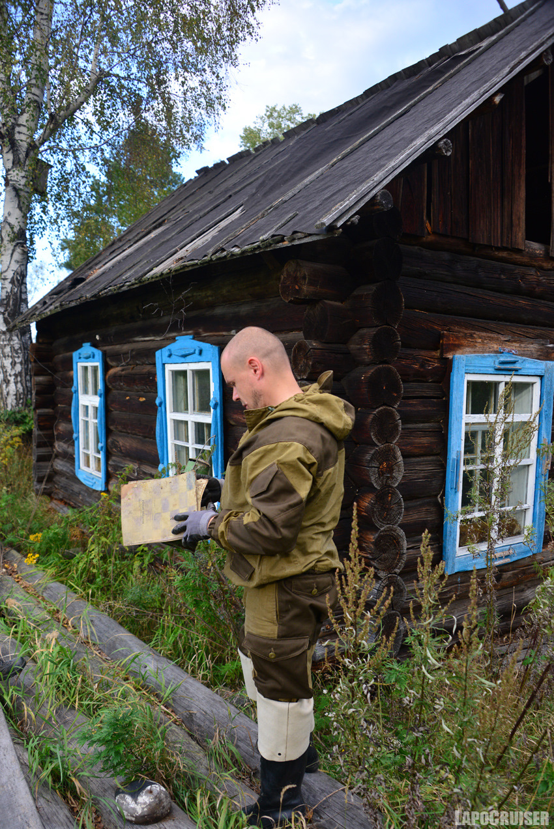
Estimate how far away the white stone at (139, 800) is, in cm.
228.9
